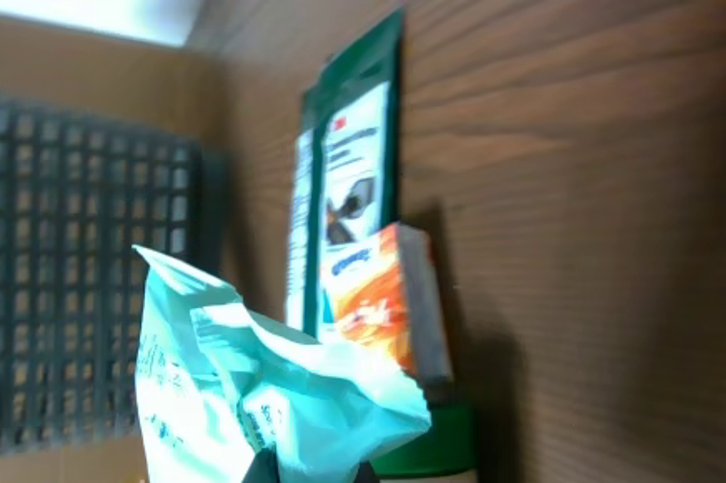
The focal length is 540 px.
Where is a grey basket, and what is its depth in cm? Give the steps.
Location: (75, 184)
Endpoints: (80, 442), (85, 115)
Size in pixels = sqrt((85 - 80)^2 + (442 - 115)^2) = 327 px
Physical size: about 34.9 cm
Depth = focal length * physical size / size in pixels = 540 * 34.9 / 327 = 57.6 cm
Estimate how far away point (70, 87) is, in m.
0.928
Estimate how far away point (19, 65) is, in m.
0.901
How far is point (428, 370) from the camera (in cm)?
23.5
